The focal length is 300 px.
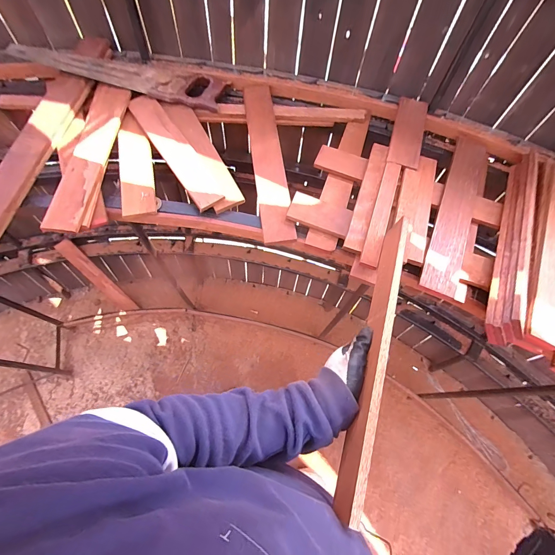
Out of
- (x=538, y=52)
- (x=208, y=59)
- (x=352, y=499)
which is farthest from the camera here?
(x=208, y=59)

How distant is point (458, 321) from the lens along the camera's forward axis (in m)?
1.103

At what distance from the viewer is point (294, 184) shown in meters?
0.976

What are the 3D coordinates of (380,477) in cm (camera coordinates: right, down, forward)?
(39.0, 75.7, 115.1)

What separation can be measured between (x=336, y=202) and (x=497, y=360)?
3.020 feet

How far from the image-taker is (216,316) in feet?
4.516

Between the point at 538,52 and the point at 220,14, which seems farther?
the point at 220,14

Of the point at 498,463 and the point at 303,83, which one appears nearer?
the point at 303,83

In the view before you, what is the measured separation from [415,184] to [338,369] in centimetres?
41.9

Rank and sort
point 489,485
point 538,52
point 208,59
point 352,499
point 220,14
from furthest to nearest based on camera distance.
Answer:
point 489,485, point 208,59, point 220,14, point 538,52, point 352,499

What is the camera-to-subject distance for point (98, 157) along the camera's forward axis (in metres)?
0.608

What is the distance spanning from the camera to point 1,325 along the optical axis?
1383mm

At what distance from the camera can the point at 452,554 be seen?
107.1cm

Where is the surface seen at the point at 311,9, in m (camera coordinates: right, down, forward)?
(0.074, -0.575, 0.651)

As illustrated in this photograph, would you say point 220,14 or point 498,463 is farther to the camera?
point 498,463

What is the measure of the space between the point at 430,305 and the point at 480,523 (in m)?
0.812

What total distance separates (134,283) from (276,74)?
106.4 cm

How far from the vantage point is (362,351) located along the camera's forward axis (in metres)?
0.415

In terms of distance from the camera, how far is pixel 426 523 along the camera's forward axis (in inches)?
43.67

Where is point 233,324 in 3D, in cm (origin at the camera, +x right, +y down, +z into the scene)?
(-20.1, 21.5, 137.4)

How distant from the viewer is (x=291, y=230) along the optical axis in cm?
60.5

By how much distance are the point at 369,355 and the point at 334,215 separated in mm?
297

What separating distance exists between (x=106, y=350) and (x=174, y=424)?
117.5 centimetres
